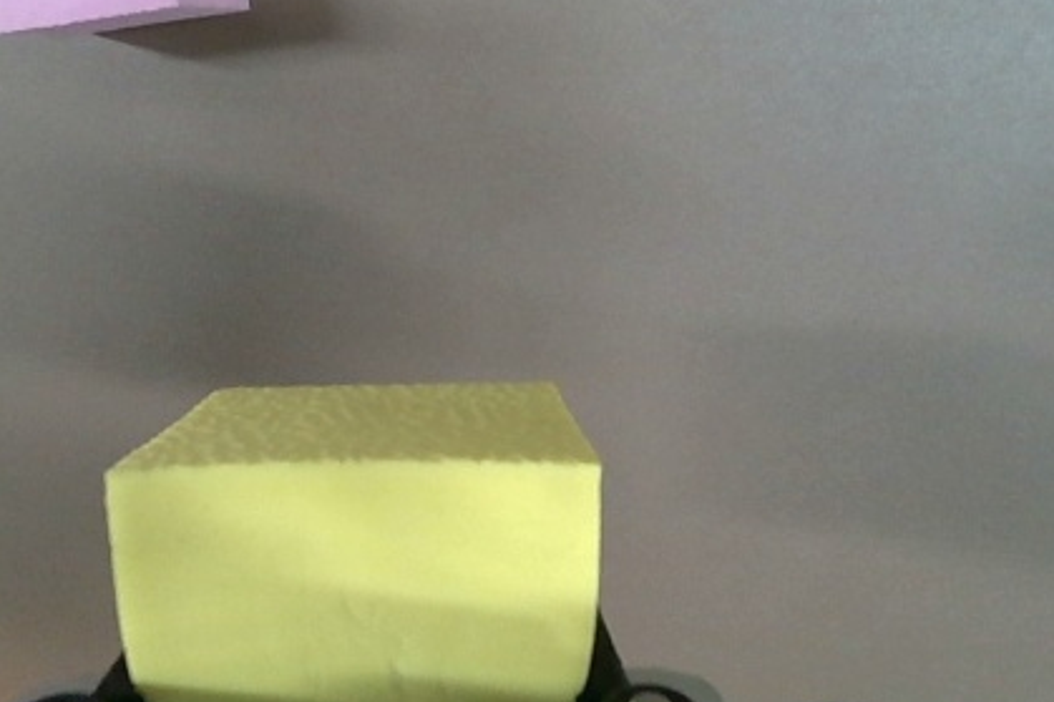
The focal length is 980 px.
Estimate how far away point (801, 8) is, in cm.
29.7
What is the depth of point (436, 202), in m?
0.329
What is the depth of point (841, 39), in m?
0.297
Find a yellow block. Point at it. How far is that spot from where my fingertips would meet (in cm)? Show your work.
Where the fingertips would meet: at (381, 610), depth ≈ 16.4 cm
Yellow block: at (358, 564), depth ≈ 11.2 cm
Forward = object depth - fingertip depth = 11.2 - 16.4 = -5.2 cm
Right of the fingertips ≈ 0.1 cm
Down from the fingertips ≈ -2.4 cm
Total distance = √(forward² + right² + down²) = √((-5.2)² + 0.1² + (-2.4)²) = 5.7 cm
